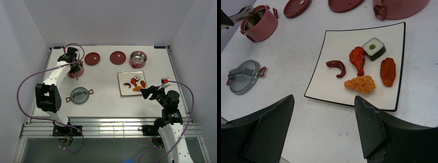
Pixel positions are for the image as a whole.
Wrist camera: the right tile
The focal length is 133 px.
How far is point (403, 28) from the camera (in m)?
0.322
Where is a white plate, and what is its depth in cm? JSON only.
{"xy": [323, 81], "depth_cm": 34.9}
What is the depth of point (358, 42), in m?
0.364
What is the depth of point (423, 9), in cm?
33.1
